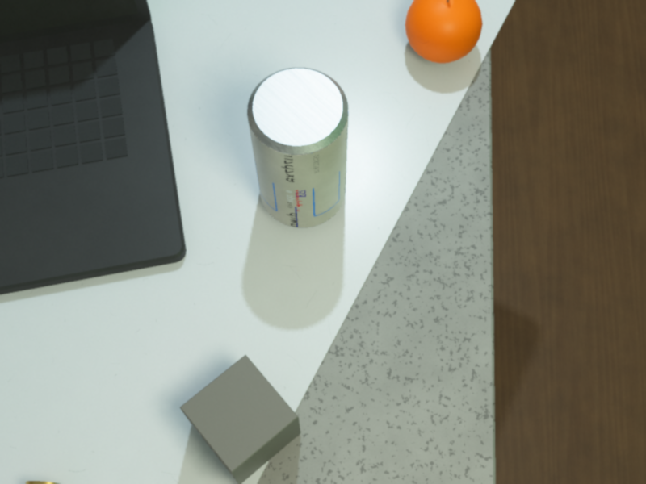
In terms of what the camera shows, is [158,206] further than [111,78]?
No

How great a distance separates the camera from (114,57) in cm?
71.8

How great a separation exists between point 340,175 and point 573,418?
2.520 ft

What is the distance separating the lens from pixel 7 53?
721mm

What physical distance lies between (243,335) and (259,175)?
11.6cm

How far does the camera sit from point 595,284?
4.341 feet

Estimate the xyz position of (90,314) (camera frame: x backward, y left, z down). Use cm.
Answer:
(-64.5, 17.0, 5.3)

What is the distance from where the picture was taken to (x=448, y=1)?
2.235 ft

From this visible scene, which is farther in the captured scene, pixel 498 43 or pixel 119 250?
pixel 498 43

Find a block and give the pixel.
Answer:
(242, 419)

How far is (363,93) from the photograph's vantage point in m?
0.717

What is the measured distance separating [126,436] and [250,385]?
10.7 centimetres

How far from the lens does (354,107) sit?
28.04 inches

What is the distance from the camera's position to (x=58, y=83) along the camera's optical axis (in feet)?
2.324

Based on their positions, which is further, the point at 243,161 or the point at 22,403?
the point at 243,161

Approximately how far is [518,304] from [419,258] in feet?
2.264

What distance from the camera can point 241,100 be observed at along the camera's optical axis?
0.716 metres

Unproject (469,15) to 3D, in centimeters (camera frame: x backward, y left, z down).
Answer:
(-68.5, -11.3, -17.5)
